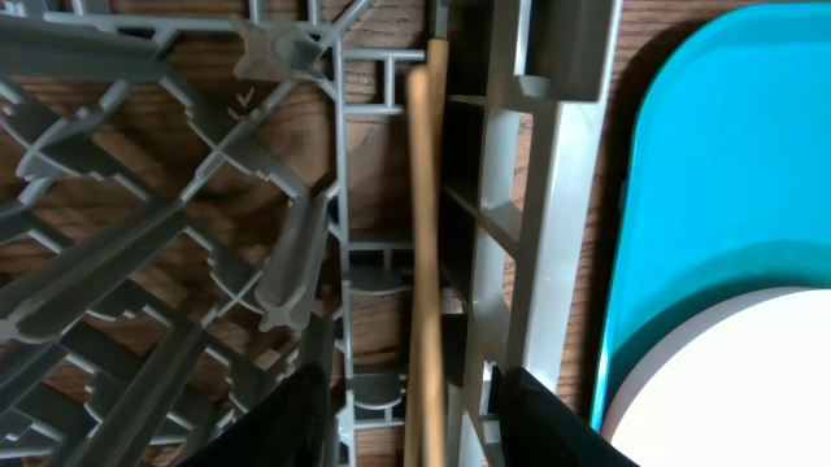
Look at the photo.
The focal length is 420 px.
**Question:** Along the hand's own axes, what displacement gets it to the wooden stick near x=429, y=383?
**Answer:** right 0.5 cm / down 3.8 cm / forward 3.7 cm

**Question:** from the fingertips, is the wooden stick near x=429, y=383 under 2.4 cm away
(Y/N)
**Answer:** N

